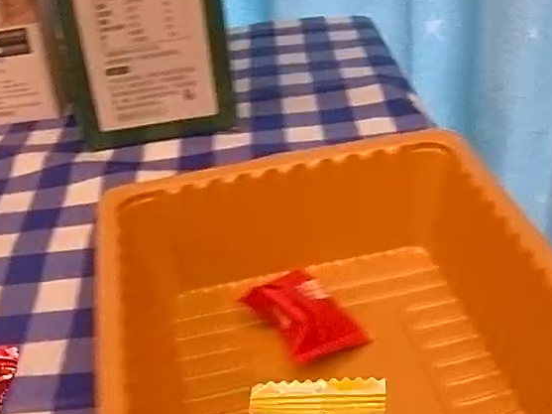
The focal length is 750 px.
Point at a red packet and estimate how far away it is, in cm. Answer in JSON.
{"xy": [317, 329], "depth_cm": 37.9}
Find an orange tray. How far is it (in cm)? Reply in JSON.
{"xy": [509, 378], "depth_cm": 36.0}
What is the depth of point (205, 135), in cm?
58.2
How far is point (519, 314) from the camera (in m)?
0.353
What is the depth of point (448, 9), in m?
0.842
